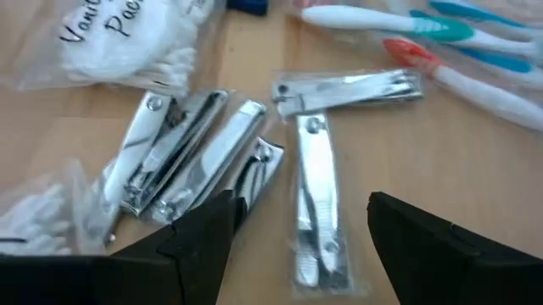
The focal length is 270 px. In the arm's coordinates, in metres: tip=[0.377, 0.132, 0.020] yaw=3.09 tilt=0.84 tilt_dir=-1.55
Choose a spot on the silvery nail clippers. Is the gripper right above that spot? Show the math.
Silvery nail clippers: pixel (316, 194)
Going straight down, the gripper lands at: (299, 211)
Offset right in the picture ≈ 0.009 m
Offset up in the picture ≈ 0.007 m
Picture right, in the arm's axes = (cos(yaw), sin(yaw)) = (cos(3.09), sin(3.09)) = (-0.999, 0.052)
Picture up, in the arm's axes = (-sin(yaw), cos(yaw)) = (-0.052, -0.999)
Move = offset right × picture right + offset up × picture up = 0.009 × (-0.999, 0.052) + 0.007 × (-0.052, -0.999) = (-0.009, -0.007) m
Goal = tip + move = (0.377, 0.132) + (-0.009, -0.007) = (0.368, 0.125) m
Distance to move = √((-0.009)² + (-0.007)²) = 0.011 m
Lined up (within 0.02 m)? 0.011 < 0.02, so yes
